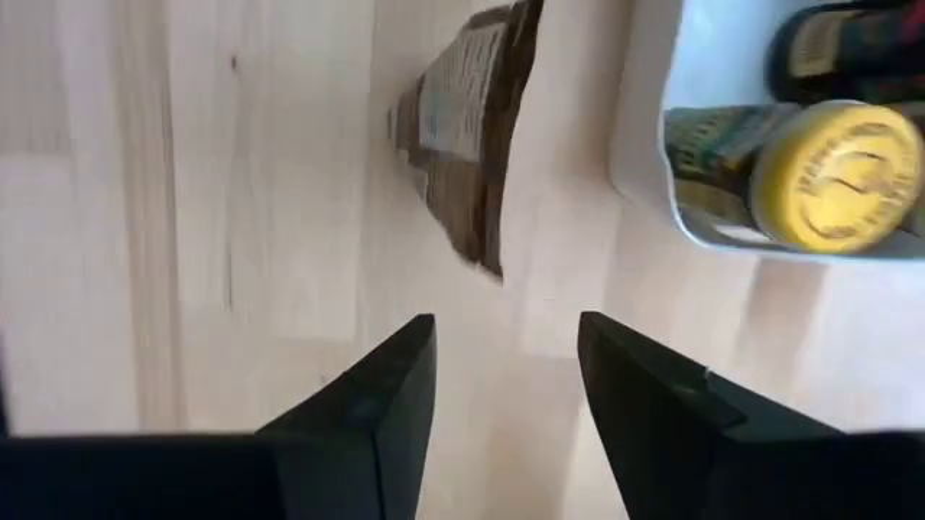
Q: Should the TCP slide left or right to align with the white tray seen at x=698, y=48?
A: right
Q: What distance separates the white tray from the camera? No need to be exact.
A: 0.23 m
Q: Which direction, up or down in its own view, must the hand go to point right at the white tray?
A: up
